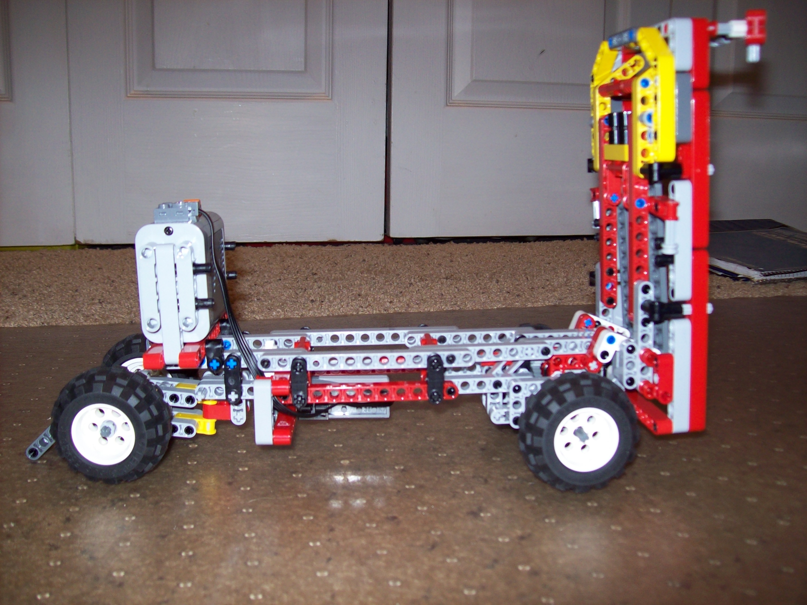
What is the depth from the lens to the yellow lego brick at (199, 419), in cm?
42.8
